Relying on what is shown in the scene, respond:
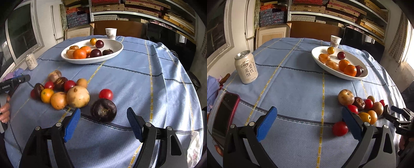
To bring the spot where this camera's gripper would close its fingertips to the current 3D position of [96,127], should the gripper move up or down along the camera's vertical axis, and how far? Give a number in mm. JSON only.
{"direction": "down", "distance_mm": 30}

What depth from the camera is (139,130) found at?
0.217ft

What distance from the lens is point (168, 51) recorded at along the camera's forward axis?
13.02 inches

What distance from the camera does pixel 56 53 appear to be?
1.257 ft

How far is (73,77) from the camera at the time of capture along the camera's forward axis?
0.701 feet

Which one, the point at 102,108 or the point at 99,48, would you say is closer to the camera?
the point at 102,108

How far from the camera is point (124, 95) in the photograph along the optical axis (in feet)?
0.545

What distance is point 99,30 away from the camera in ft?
3.547

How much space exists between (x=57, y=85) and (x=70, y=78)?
0.159ft

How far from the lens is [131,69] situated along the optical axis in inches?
8.90

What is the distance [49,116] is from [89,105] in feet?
0.315

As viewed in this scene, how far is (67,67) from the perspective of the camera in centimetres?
25.7

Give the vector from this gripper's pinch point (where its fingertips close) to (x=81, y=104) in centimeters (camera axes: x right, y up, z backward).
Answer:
(-4.2, 0.8, -0.8)

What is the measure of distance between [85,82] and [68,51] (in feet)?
0.597

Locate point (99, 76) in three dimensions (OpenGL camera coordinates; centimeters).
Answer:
(-1.1, 3.1, -21.0)

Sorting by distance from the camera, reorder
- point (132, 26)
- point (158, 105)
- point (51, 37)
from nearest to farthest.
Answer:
point (158, 105), point (132, 26), point (51, 37)

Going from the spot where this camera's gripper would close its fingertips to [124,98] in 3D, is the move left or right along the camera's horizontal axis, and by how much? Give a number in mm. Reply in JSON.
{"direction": "right", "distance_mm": 40}

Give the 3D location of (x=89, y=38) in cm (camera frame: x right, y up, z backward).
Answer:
(-11.4, 38.0, -51.6)

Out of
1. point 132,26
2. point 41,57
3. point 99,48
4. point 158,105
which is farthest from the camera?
point 132,26

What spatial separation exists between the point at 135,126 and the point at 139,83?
5.32 inches

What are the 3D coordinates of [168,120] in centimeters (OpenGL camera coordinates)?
(13.1, -6.5, -11.2)

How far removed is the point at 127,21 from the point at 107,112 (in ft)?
4.327

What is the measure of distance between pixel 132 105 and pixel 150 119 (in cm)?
4.6

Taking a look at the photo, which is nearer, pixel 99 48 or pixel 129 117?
pixel 129 117

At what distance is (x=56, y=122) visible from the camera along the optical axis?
5.02 inches

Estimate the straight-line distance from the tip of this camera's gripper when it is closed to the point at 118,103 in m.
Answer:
0.039
